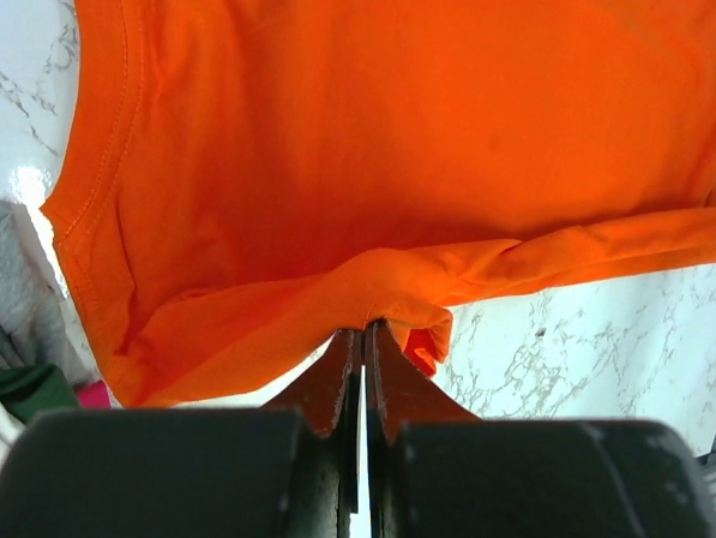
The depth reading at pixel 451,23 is 31.1cm.
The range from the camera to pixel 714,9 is 39.9cm.
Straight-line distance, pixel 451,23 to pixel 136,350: 29.1cm.
